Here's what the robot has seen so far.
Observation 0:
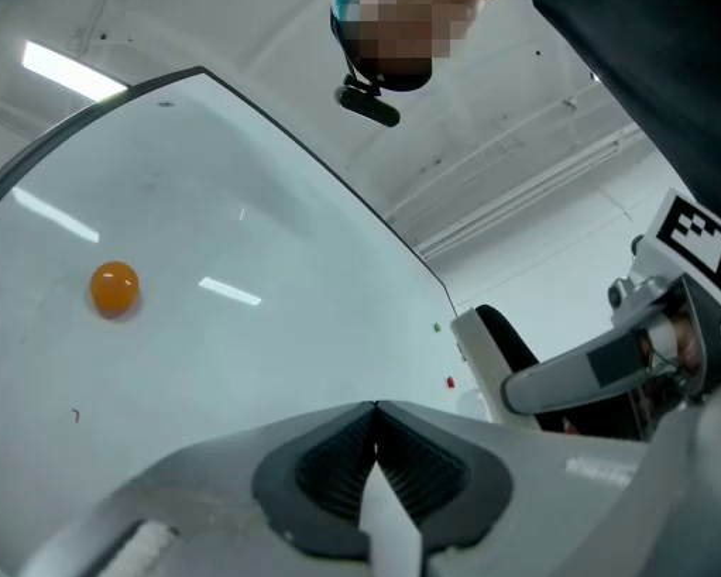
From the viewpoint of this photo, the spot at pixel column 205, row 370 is 0.114 m away.
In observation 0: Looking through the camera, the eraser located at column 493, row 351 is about 0.117 m away.
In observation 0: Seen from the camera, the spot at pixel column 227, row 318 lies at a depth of 0.144 m.
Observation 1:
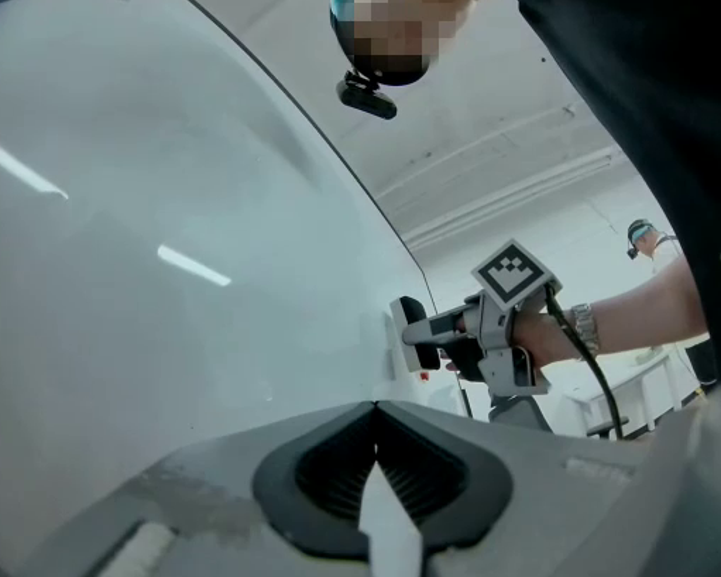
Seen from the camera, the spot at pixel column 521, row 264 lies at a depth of 0.187 m.
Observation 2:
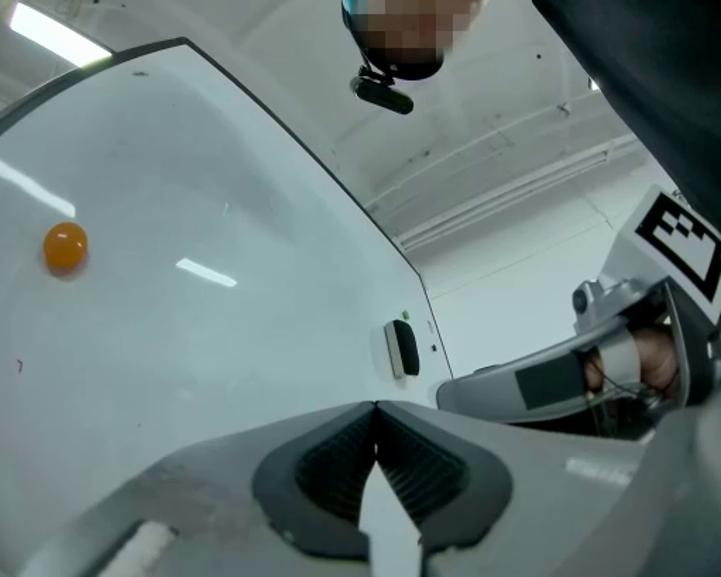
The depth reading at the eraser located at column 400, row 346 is 0.400 m.
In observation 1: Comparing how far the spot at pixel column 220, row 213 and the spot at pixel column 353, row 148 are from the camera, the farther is the spot at pixel column 353, row 148.
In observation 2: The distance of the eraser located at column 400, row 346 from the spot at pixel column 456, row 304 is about 2.433 m.
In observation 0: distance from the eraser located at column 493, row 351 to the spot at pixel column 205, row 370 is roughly 0.182 m
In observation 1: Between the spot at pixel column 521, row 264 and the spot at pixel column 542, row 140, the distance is 3.329 m.
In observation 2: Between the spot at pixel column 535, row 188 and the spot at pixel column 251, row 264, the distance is 2.992 m.
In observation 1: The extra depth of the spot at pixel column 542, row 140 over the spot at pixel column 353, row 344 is 1.665 m.
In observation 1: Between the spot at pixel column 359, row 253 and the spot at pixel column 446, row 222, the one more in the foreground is the spot at pixel column 359, row 253.
